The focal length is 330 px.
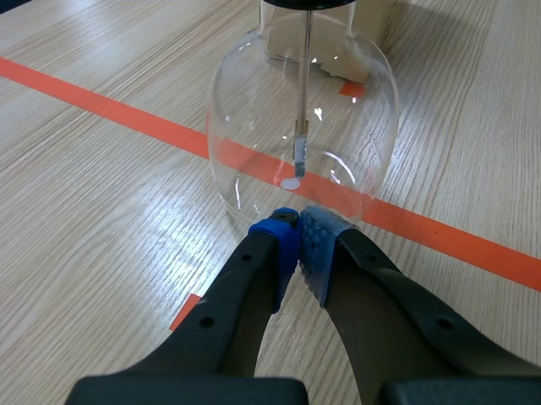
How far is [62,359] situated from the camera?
5.87 inches

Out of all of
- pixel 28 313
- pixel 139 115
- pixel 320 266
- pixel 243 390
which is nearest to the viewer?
pixel 243 390

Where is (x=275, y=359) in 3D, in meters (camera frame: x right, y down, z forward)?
(0.001, 0.067, 0.148)

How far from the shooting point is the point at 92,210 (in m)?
0.198

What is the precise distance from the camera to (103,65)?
0.292 metres

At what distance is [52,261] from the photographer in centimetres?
17.8

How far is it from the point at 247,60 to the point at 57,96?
159 millimetres

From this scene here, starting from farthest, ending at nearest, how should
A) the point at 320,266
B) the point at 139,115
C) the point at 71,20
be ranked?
the point at 71,20 → the point at 139,115 → the point at 320,266

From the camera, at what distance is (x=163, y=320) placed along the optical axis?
0.159m

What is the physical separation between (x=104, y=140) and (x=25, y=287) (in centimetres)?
11.1

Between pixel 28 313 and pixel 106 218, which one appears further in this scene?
pixel 106 218

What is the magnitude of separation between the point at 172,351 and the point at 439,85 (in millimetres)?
291

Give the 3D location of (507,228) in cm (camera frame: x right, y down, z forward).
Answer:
(13.4, 1.1, 18.8)

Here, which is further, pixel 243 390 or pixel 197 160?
pixel 197 160

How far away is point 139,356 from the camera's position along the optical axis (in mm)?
150

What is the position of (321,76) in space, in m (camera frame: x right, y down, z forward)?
(0.041, -0.113, 0.281)

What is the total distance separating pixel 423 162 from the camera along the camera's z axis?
0.219 meters

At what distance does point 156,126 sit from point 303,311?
0.559 ft

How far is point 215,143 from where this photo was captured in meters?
0.228

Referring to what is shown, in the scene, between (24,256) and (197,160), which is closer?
(24,256)

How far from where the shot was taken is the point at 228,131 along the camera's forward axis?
235 mm

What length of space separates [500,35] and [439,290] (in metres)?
0.295

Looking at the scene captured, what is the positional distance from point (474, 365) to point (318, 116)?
0.217 meters
